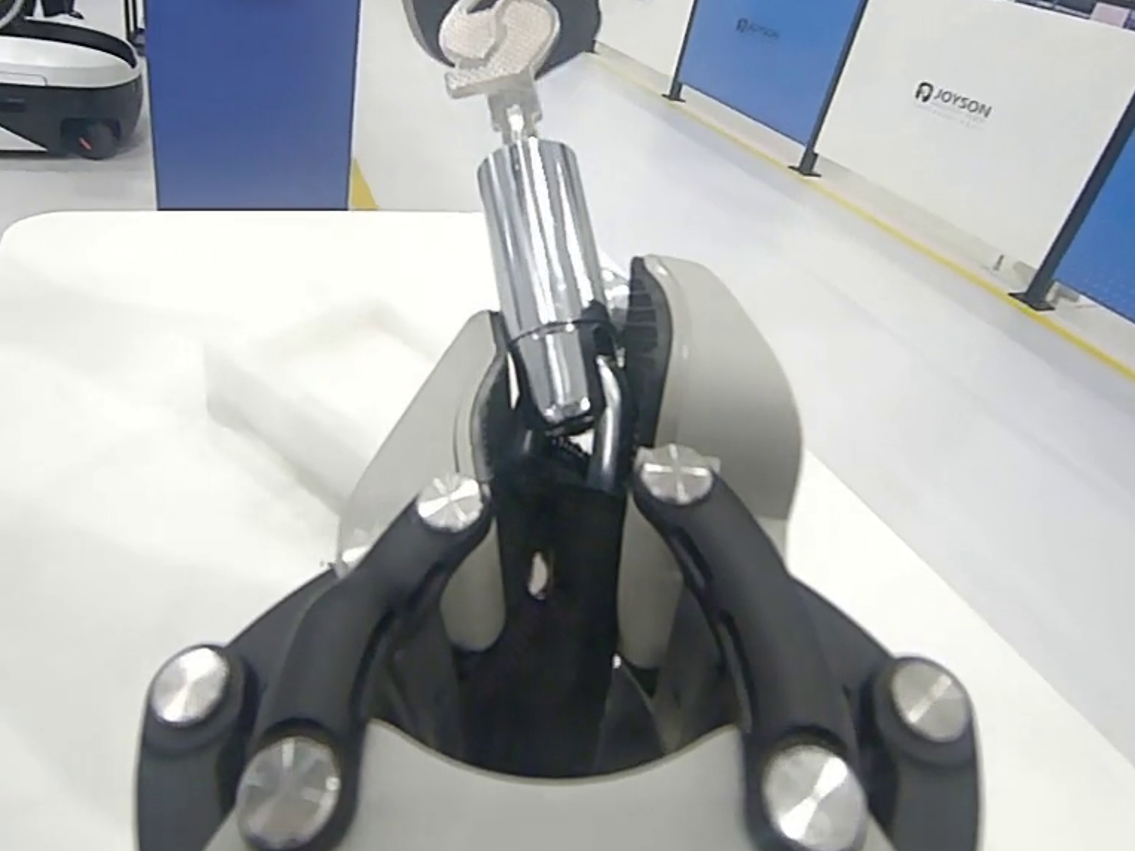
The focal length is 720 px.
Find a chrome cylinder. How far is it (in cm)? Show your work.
Location: (550, 279)
Opposite edges: (522, 135), (577, 425)
Size in pixels = √((577 − 522)² + (425 − 135)²) = 295 px
Actual size ≈ 4.9 cm
Distance = focal length × actual size / size in pixels = 720 × 4.9 / 295 = 12.0 cm
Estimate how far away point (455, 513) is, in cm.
8.6
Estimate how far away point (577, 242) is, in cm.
11.6
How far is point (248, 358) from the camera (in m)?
0.47
